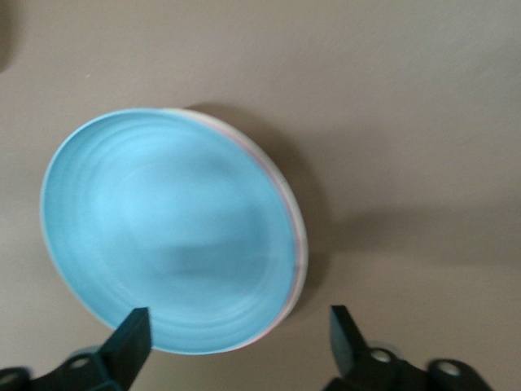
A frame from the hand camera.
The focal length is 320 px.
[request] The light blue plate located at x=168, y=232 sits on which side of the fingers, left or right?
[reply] left
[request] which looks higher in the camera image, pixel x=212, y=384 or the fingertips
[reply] the fingertips
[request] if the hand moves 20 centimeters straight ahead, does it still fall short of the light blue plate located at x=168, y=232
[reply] no
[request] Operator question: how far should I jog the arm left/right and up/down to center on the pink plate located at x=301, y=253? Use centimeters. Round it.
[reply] right: 4 and up: 1
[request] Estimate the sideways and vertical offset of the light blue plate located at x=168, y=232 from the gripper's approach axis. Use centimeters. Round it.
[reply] left: 6 and up: 2
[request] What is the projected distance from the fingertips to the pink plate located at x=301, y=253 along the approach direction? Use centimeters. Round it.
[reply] 5
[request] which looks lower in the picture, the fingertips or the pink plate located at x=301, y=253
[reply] the fingertips
